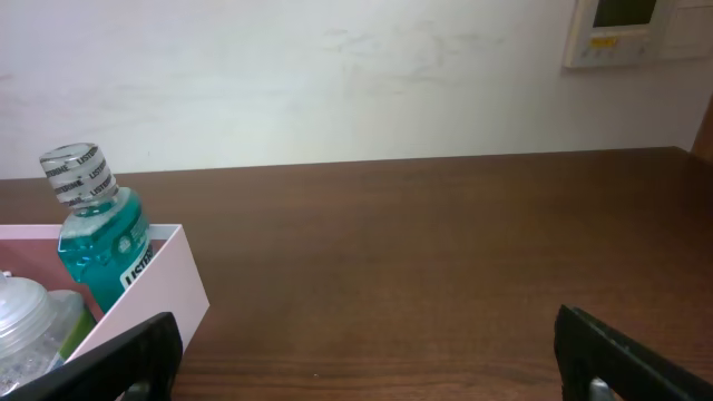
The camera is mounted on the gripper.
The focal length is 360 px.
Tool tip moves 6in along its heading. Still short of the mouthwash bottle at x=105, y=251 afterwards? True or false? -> False.
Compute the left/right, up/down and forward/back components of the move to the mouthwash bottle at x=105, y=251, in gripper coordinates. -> Left 6.1in, down 2.0in and forward 4.6in.
